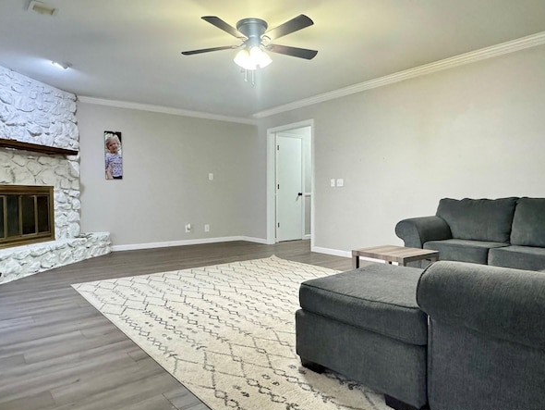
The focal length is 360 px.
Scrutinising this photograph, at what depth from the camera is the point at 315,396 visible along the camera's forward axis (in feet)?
5.33

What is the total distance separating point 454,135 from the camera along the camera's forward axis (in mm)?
4032

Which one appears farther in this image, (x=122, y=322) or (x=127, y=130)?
(x=127, y=130)

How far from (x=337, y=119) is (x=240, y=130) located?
2370 mm

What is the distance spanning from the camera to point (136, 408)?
1.55 meters

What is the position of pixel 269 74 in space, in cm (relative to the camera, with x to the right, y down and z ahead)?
(-4, -159, 440)

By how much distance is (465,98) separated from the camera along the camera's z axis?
394 cm

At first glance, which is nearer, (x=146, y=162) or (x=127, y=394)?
(x=127, y=394)

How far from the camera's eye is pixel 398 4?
108 inches

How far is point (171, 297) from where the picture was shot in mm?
3204

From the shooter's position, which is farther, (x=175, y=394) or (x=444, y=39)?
(x=444, y=39)

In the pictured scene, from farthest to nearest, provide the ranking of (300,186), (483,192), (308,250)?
(300,186) > (308,250) > (483,192)

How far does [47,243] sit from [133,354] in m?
3.30

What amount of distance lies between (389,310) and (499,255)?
1.99m

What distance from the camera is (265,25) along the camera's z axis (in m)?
2.99

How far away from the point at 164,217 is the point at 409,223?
4.20 m

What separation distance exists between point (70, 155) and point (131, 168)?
3.15 feet

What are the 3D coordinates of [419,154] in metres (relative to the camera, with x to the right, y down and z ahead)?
(1.78, -0.61, 4.35)

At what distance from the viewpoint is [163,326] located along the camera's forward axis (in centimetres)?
252

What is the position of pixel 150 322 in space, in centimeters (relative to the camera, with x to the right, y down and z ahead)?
(-89, 85, 260)

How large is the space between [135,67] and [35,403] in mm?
3525

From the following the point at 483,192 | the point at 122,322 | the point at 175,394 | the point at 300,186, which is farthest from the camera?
the point at 300,186

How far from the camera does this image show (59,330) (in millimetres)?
2459
